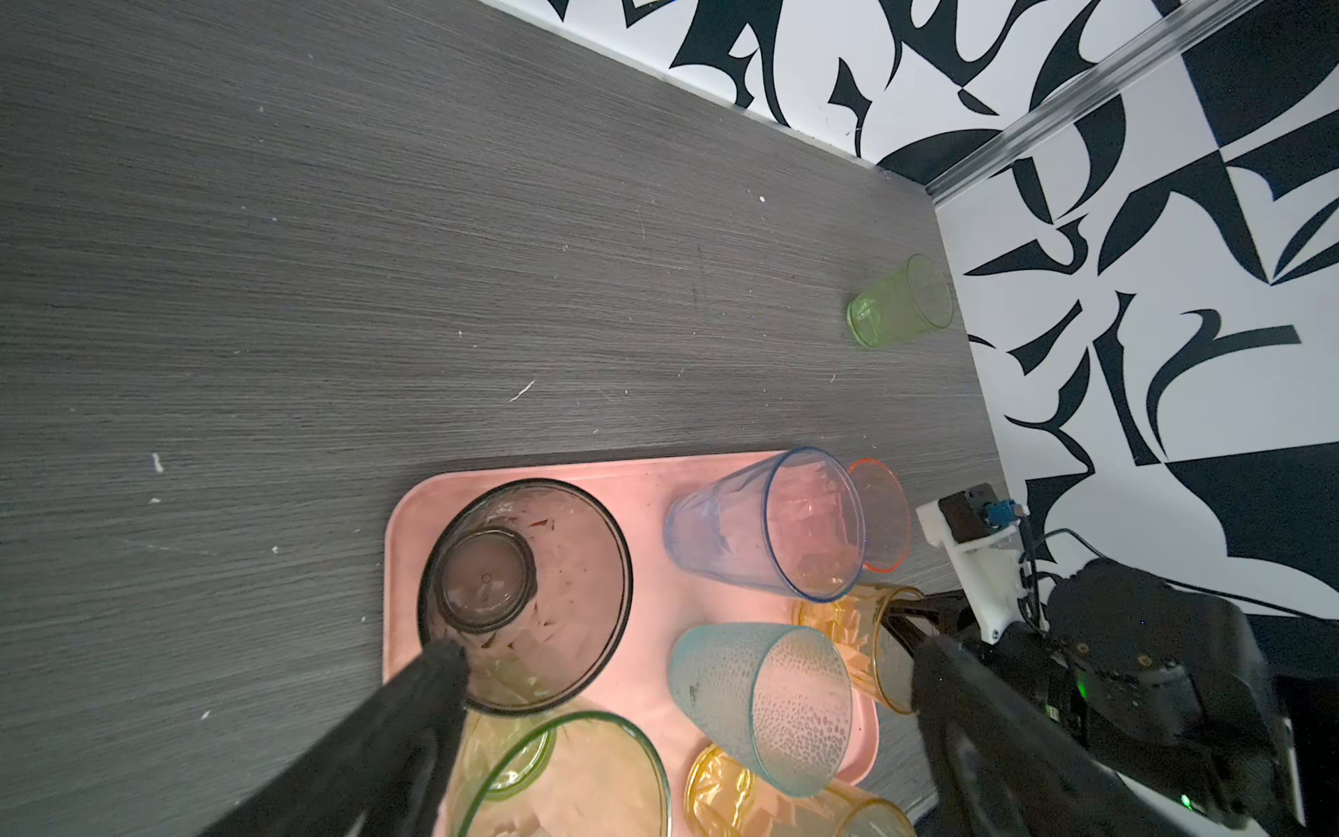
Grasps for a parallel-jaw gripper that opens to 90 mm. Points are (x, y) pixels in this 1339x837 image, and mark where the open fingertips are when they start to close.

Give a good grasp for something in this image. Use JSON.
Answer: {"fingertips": [[891, 265], [925, 340]]}

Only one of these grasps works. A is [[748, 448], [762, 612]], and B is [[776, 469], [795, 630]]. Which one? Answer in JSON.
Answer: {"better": "A", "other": "finger_hits_object"}

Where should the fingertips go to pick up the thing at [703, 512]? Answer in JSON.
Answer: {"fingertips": [[766, 452], [784, 606]]}

